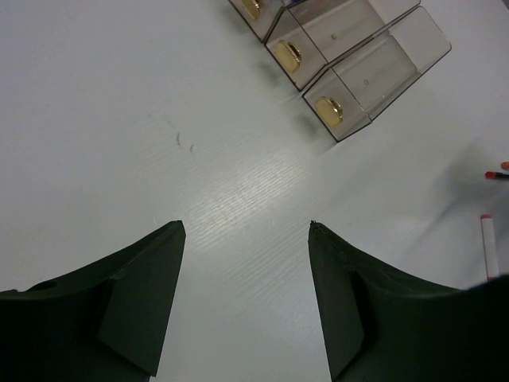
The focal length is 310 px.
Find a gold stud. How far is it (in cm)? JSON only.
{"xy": [329, 111], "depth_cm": 36.5}
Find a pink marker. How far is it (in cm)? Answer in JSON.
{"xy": [487, 222], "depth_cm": 47.0}
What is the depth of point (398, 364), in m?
0.062
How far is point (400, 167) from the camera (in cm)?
43.5
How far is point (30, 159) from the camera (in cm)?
28.0
